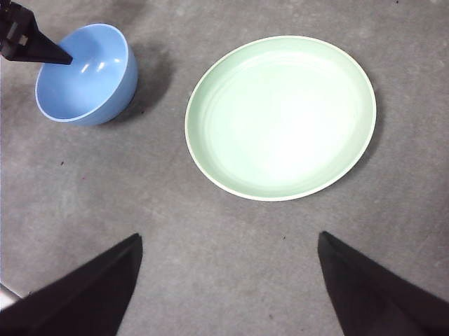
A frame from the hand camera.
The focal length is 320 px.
the green plate width: 7.9 inches
the green plate depth: 13.9 inches
